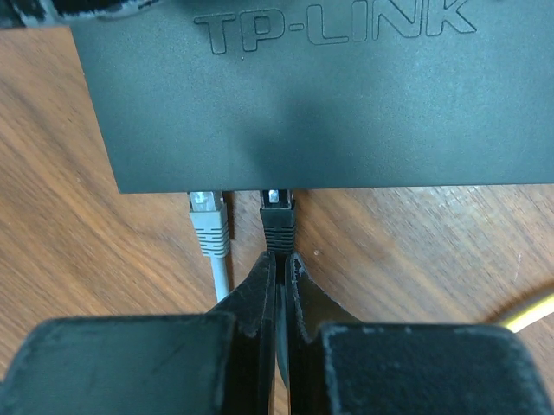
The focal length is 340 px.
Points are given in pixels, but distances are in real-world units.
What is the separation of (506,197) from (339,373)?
13.0 cm

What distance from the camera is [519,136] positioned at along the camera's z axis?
0.327 feet

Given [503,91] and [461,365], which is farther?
[503,91]

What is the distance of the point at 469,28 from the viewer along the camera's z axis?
92mm

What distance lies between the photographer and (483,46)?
93 mm

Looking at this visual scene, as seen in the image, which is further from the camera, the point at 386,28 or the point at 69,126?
the point at 69,126

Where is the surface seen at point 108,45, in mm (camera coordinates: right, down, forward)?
(-55, -53, 105)

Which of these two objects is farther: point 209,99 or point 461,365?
point 209,99

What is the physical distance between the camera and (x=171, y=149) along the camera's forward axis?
0.116m

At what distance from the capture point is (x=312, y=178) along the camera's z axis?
114 mm

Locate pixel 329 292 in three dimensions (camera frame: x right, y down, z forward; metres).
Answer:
(0.021, 0.036, 0.155)

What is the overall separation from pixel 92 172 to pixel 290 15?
11.2 centimetres

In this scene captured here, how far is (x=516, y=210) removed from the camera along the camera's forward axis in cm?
13.2

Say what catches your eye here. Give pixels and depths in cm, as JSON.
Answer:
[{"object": "grey plug", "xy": [208, 223], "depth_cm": 13.9}, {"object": "switch port", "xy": [276, 188], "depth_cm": 11.7}]

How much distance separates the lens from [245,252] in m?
0.155

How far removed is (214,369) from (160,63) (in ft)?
0.332

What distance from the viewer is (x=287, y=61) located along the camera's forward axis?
3.97 inches

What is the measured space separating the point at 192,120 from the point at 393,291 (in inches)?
4.30
